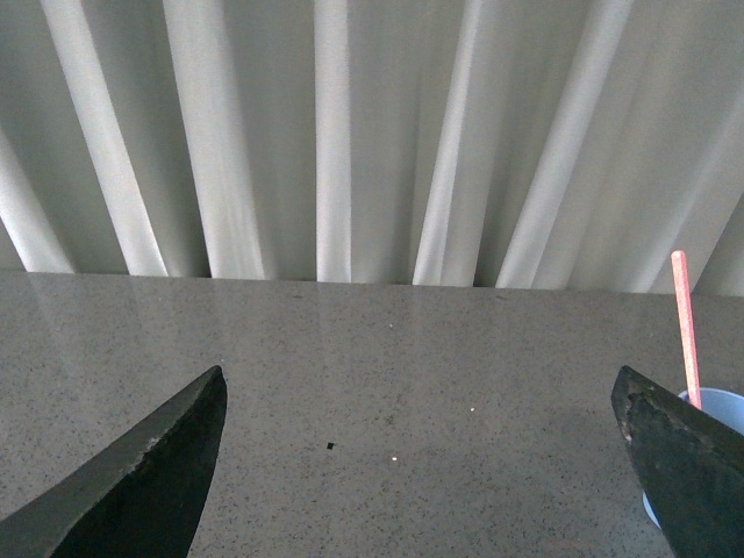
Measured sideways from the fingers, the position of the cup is twenty-five centimetres to the right.
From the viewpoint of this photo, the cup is thirty-four centimetres away.
